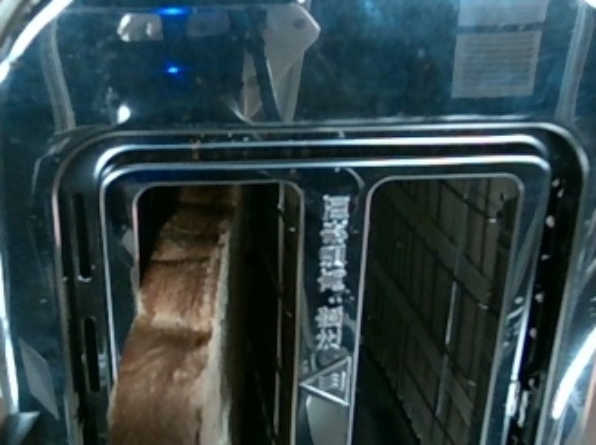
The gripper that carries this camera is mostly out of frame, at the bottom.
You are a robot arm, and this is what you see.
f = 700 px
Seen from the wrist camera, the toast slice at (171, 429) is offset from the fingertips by 0.004 meters to the left.
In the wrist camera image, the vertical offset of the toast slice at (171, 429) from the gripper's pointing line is 0.018 meters up.
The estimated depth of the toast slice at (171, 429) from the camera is 0.130 meters.
